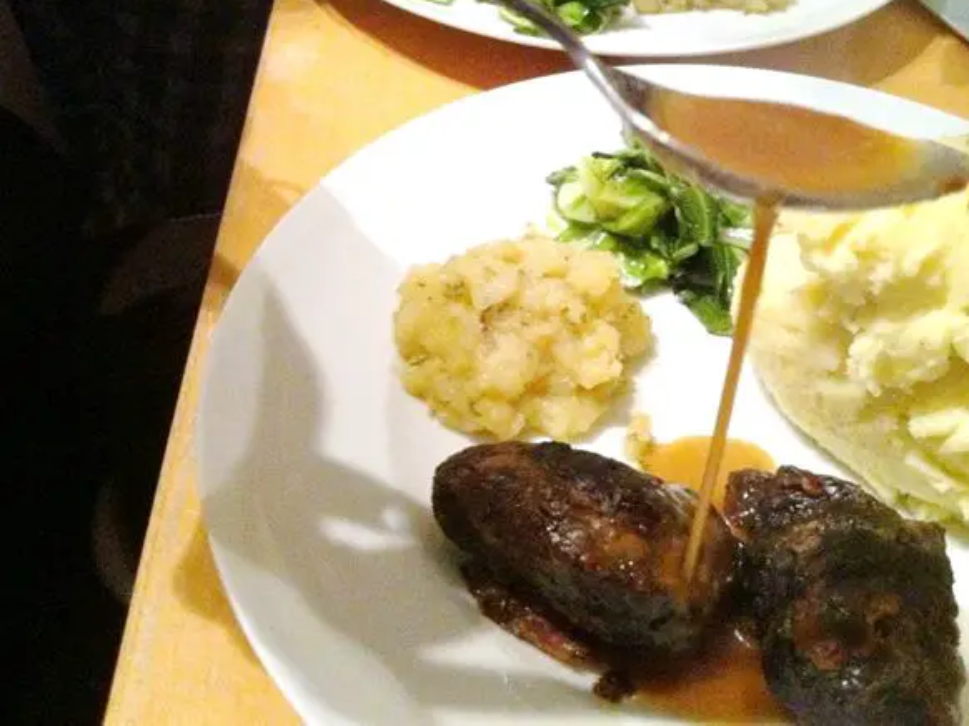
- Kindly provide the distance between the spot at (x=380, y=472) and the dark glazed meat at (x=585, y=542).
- 2.3 in.
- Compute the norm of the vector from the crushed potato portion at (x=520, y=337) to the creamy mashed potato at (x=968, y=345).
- 4.5 in.
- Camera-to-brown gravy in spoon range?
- 15.5 in.
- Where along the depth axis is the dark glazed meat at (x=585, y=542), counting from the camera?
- 15.6 in.
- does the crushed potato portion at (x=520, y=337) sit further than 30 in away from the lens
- No.
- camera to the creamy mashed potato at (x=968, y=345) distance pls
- 16.5 in.
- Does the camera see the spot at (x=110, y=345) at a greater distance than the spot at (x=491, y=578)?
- Yes.
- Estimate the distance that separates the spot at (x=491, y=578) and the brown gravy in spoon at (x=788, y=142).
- 4.8 in.
